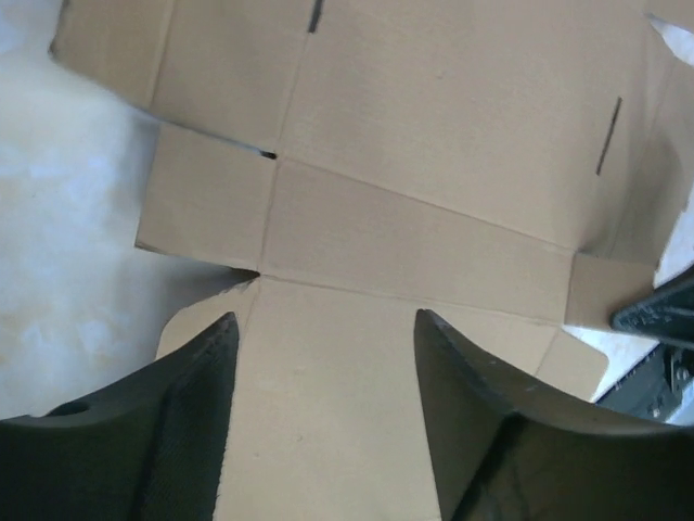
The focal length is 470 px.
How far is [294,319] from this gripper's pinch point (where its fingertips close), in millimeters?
116

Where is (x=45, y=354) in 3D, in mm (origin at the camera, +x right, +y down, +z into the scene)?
(-136, 42, 205)

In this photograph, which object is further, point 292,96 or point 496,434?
point 292,96

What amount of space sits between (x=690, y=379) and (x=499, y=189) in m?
0.428

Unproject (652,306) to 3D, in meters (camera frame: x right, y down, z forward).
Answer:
(0.225, 0.034, 0.351)

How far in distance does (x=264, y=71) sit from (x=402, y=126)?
8.7cm

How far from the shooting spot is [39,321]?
0.200 metres

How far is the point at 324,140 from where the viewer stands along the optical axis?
246 millimetres

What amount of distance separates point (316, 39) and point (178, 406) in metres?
0.201

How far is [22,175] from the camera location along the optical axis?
18.4 centimetres

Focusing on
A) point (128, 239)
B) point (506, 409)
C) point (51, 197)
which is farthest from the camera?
point (128, 239)

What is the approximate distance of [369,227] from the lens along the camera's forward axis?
0.272 m

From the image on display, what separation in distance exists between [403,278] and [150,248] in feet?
0.497

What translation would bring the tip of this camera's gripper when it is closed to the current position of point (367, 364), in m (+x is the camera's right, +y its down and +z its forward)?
(0.018, 0.047, 0.151)

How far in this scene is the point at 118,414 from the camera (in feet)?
0.227

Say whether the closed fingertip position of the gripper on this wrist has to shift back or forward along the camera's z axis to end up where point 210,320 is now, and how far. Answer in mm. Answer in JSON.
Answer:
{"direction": "forward", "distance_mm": 84}

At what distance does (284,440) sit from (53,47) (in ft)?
0.755

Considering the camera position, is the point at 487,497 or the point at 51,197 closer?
the point at 487,497

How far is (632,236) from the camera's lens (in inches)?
16.81

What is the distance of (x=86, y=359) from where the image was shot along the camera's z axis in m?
0.215

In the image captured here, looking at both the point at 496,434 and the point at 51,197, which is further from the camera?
the point at 51,197

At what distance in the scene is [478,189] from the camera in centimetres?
31.2

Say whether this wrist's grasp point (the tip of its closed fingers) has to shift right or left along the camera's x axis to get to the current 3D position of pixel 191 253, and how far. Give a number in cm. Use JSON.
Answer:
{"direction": "left", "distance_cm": 6.8}

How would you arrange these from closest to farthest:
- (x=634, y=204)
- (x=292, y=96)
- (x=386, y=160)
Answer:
(x=292, y=96), (x=386, y=160), (x=634, y=204)

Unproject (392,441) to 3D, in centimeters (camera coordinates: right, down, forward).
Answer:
(3.1, 12.7, 33.1)

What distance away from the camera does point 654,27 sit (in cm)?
37.2

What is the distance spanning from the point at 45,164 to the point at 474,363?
7.27 inches
